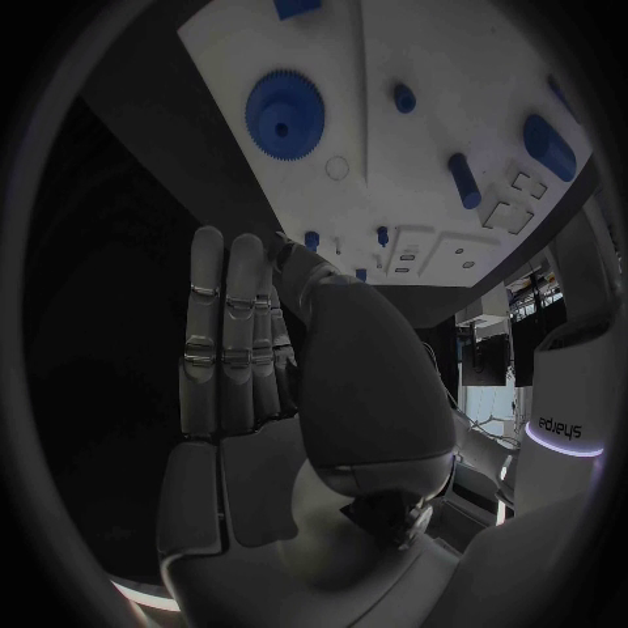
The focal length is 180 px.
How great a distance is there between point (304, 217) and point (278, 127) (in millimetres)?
113

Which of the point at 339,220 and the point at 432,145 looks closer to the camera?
the point at 432,145

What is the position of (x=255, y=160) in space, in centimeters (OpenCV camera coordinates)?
(-5.3, -12.1, 14.2)

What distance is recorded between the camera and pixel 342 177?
0.155 meters

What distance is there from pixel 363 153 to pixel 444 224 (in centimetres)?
14.0

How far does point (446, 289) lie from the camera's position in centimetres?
34.0

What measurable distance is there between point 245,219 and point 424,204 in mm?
231

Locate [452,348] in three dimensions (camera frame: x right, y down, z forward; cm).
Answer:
(125.7, 24.7, 124.7)

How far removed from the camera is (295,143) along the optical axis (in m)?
0.111

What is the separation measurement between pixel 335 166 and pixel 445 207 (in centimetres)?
13.7

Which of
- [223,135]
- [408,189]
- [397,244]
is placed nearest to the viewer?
[223,135]

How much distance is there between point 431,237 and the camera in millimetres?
199

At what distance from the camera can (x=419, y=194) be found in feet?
0.502

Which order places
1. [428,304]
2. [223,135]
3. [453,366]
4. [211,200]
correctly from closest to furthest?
[223,135] < [211,200] < [428,304] < [453,366]

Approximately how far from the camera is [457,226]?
0.577 ft

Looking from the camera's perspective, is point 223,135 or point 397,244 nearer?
point 223,135

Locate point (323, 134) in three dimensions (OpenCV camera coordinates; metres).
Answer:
(0.011, -0.121, 0.117)

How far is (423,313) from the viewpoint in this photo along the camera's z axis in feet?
1.674

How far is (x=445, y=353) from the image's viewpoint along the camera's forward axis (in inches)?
48.88

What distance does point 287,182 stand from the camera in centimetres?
16.6

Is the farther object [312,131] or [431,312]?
[431,312]

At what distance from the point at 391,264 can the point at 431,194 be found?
0.132 meters
